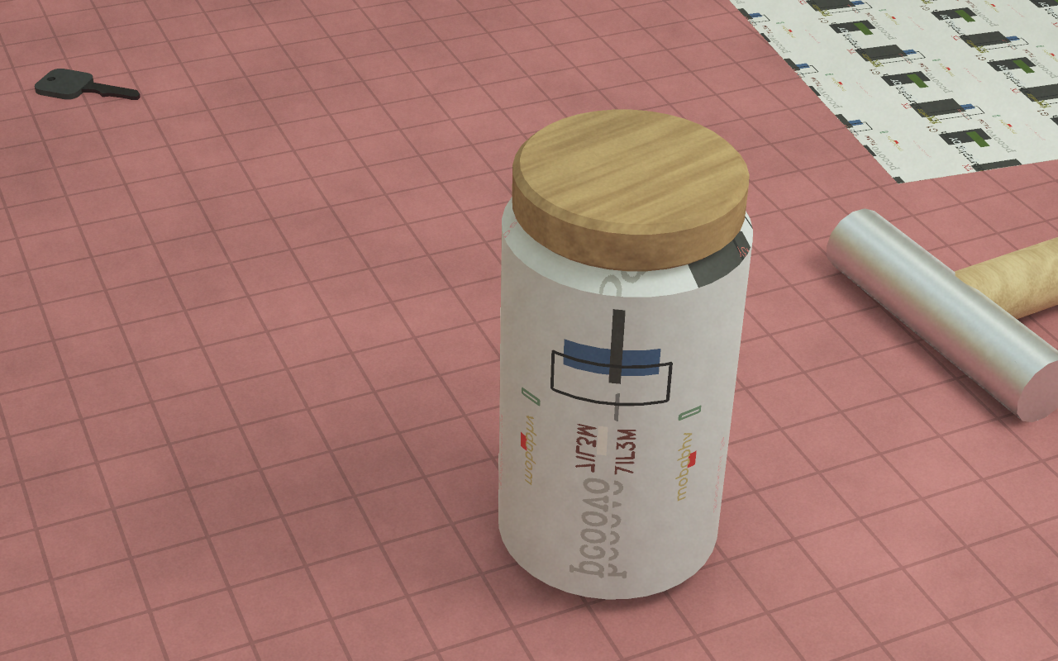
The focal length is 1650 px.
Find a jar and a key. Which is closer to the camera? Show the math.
Jar: pixel (619, 349), depth: about 44.9 cm
Key: pixel (78, 85), depth: about 77.0 cm
Compare the depths: 44.9 < 77.0
Closer: jar
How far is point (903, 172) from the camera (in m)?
0.726
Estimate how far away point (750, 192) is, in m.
0.710
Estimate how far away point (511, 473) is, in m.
0.502
